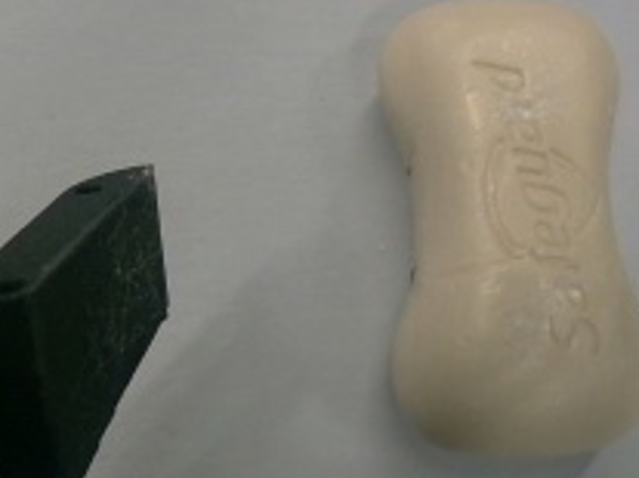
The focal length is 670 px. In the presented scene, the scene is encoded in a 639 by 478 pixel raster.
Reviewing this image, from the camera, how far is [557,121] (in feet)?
0.412

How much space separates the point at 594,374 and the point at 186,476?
0.085 m

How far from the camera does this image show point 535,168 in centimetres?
12.3

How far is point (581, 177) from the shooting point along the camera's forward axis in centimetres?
12.4

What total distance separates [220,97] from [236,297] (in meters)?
0.047

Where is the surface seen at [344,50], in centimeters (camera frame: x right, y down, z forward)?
(0.6, -4.6, 16.1)

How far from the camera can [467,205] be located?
12.4 centimetres

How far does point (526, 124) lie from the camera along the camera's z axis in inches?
4.92

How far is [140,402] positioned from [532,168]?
0.308 feet

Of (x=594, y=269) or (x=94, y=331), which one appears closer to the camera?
(x=94, y=331)

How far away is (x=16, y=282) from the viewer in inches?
2.96

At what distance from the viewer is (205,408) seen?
0.145m

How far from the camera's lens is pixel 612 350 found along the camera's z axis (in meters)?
0.117

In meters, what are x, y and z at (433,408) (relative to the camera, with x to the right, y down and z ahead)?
(0.021, 0.031, 0.124)

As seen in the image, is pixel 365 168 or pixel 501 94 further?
pixel 365 168

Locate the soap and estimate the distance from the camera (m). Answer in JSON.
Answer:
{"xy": [513, 226], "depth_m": 0.121}

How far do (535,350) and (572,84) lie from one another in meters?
0.052

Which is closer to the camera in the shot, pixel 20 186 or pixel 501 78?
pixel 501 78
